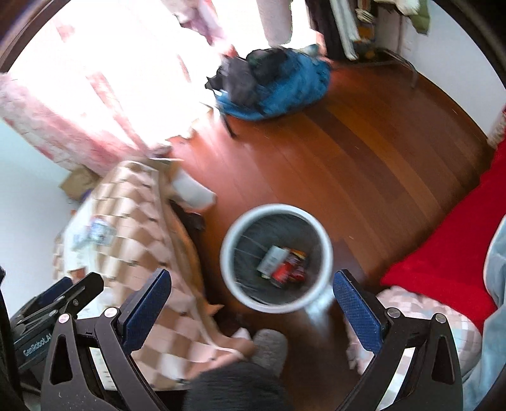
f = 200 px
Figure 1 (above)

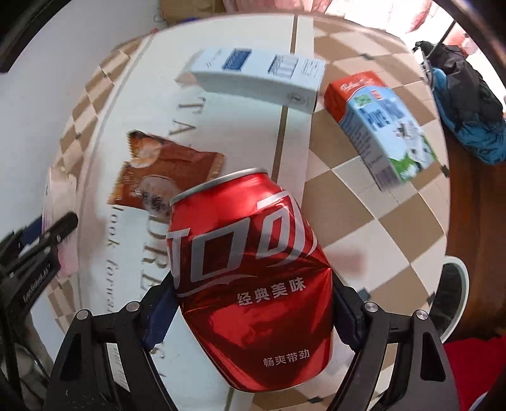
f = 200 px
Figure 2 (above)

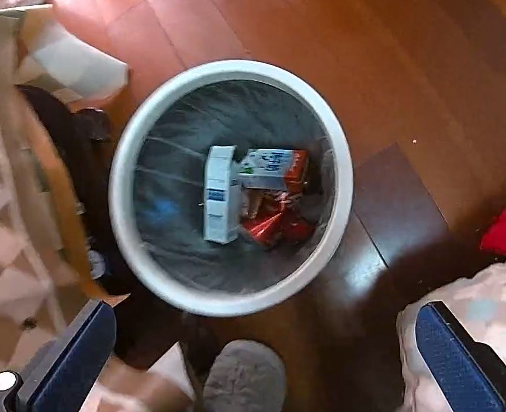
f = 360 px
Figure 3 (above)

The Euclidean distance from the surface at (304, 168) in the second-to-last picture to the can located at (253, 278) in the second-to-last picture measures 94 millimetres.
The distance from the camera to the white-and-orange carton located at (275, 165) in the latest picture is 488 millimetres.
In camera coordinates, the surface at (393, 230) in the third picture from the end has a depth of 597 millimetres.
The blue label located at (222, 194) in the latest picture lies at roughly 491 millimetres from the camera.
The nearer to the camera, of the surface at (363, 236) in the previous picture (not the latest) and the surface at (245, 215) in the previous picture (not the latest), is the surface at (245, 215) in the previous picture (not the latest).
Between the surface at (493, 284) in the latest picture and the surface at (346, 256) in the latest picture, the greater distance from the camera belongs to the surface at (346, 256) in the latest picture.
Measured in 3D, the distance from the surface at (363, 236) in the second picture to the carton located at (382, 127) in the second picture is 81 millimetres.
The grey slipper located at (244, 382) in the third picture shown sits 523 millimetres from the camera.
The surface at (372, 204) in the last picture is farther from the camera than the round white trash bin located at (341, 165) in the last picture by 252 millimetres.
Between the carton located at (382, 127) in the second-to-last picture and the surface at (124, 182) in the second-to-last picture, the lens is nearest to the carton located at (382, 127) in the second-to-last picture.
